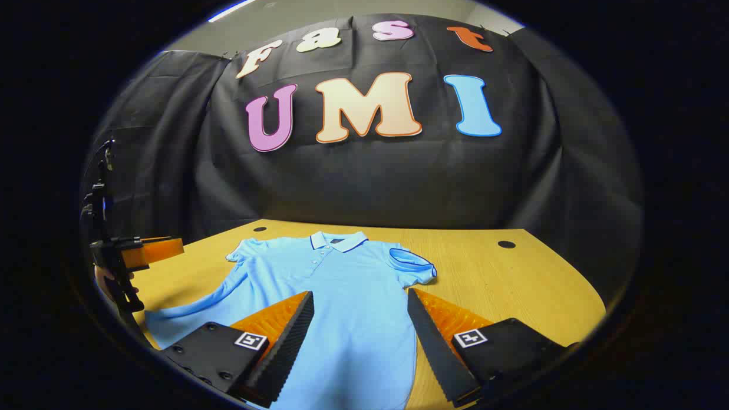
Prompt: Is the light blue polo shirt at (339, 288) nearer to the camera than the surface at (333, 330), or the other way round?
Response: The surface at (333, 330)

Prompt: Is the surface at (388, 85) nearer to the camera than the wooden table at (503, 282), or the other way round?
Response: The wooden table at (503, 282)

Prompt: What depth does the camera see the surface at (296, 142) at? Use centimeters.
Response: 64.9cm

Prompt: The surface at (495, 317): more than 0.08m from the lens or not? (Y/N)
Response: Y

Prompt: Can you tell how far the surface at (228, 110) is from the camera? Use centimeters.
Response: 64.3cm

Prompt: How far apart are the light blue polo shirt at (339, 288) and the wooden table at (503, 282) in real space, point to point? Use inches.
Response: 12.3in

